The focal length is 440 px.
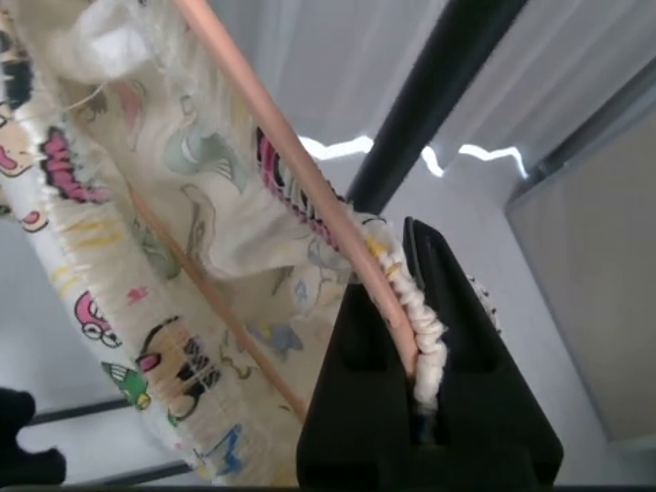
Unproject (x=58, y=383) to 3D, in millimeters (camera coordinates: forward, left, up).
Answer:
(966, 565, -289)

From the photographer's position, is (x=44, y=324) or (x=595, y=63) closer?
(x=44, y=324)

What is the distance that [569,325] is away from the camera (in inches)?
51.68

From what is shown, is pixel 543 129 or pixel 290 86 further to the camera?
pixel 543 129

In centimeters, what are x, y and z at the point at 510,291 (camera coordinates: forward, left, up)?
(136.3, -57.7, -14.4)

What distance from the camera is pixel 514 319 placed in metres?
1.322

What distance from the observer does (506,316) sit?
1.321m

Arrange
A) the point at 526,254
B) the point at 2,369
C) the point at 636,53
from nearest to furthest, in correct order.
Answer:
the point at 2,369
the point at 636,53
the point at 526,254

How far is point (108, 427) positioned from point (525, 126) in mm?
1484

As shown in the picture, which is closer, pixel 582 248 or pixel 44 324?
pixel 44 324

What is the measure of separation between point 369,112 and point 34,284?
0.957m

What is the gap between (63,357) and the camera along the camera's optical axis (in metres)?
0.989

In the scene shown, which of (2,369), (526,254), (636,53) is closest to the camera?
(2,369)

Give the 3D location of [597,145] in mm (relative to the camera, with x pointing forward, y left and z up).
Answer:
(1205, -772, 289)

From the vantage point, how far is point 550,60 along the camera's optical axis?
1157 millimetres

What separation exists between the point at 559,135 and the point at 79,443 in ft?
5.290

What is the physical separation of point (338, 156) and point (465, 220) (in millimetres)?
468

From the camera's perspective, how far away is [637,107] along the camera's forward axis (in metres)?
1.170

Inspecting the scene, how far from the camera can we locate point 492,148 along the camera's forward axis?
157.5 centimetres

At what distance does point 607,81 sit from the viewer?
4.105 ft

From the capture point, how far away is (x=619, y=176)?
1.147m

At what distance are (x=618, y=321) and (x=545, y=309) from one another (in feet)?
0.746

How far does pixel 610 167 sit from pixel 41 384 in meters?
1.483
